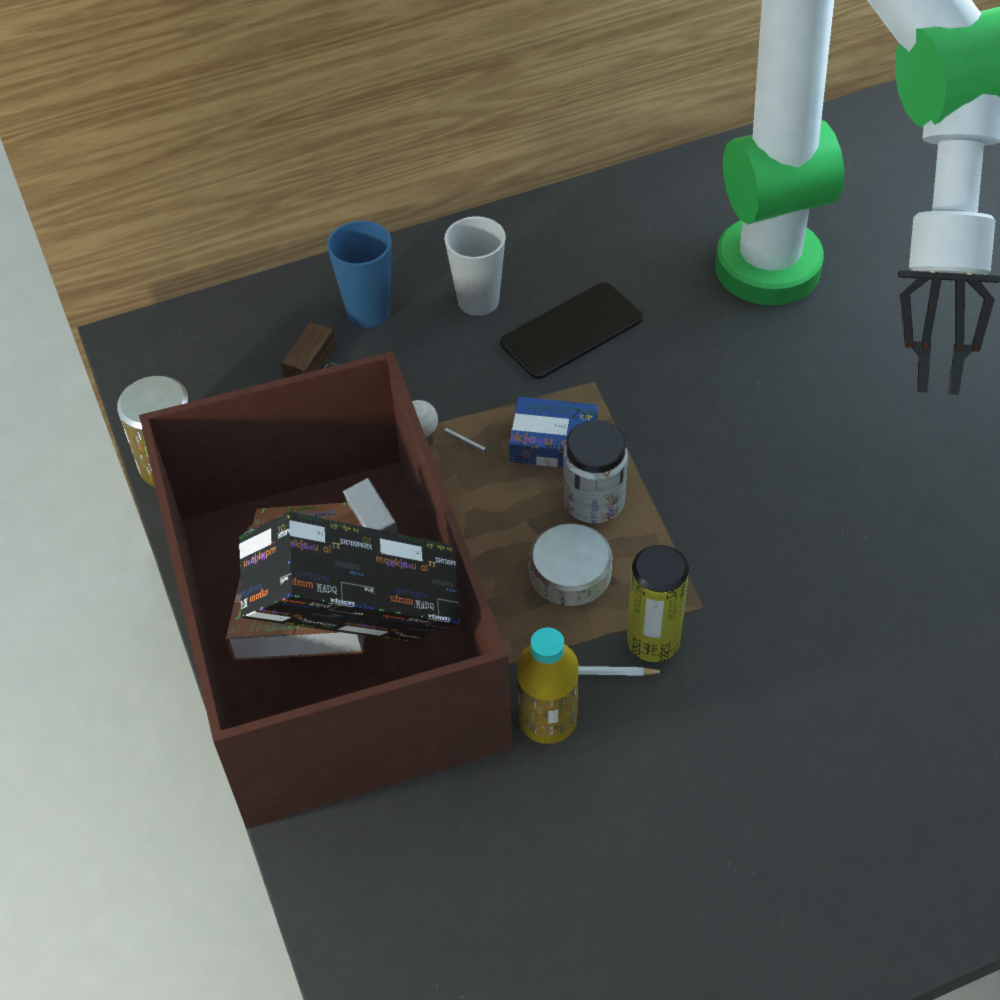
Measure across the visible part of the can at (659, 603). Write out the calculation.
Real size ≈ 5.2 cm
Edge pixels: (629, 600), (684, 606)
Size in the image = √((684 − 629)² + (606 − 600)²) = 55 px
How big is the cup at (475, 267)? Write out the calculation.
Real size ≈ 11.4 cm
Edge pixels: (475, 217), (475, 315)
Size in the image = 315 − 217 = 98 px
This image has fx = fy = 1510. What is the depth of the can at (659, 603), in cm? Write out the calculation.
Distance = focal length × real size / size in the image = 1510 × 5.2 / 55 = 142.8 cm
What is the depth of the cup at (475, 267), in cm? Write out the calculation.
Distance = focal length × real size / size in the image = 1510 × 11.4 / 98 = 175.7 cm
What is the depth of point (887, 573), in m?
1.551
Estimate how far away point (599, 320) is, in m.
1.768
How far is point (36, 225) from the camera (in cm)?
180.2
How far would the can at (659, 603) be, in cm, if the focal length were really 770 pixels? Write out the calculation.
Distance = focal length × real size / size in the image = 770 × 5.2 / 55 = 72.8 cm
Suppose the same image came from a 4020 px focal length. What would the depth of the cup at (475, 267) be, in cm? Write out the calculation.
Distance = focal length × real size / size in the image = 4020 × 11.4 / 98 = 467.6 cm
